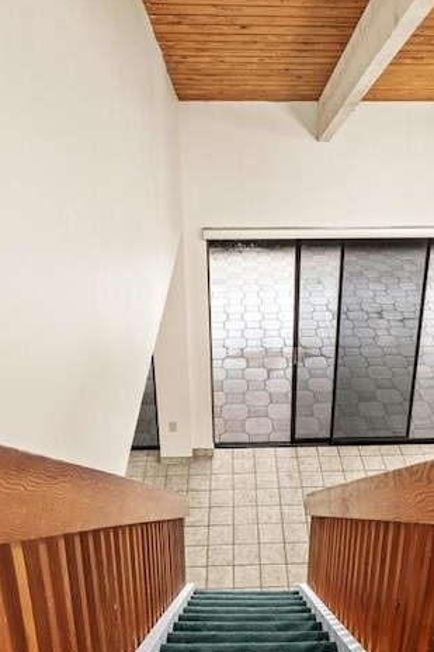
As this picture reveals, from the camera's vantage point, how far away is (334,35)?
2.97 m

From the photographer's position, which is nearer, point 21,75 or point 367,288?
point 21,75

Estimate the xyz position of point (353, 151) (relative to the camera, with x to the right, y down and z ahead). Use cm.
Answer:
(111, -142, 445)

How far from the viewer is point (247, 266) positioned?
9.49 m

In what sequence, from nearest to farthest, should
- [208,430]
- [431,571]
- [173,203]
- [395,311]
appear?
[431,571] → [173,203] → [208,430] → [395,311]

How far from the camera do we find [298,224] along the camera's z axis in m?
4.70

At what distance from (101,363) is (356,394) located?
4.52 meters

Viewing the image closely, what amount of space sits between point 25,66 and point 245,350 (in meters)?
6.07

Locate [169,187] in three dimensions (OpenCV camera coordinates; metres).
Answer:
(-0.32, -0.95, 3.86)

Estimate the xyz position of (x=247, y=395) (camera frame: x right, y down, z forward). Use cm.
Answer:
(35, 70, 637)

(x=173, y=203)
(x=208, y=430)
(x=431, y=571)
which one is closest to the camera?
(x=431, y=571)

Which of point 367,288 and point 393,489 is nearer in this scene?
point 393,489

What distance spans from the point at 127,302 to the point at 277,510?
3.13 metres

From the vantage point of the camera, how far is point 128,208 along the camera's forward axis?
2.43m

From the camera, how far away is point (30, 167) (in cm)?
129

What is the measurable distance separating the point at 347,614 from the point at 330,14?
9.07 feet

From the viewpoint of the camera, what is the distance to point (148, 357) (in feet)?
9.64

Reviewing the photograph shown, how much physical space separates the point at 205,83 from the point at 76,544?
10.8ft

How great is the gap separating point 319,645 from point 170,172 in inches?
111

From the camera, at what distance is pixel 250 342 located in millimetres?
7341

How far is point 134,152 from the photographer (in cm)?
255

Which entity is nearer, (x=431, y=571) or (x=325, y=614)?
(x=431, y=571)

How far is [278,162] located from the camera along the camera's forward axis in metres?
4.48
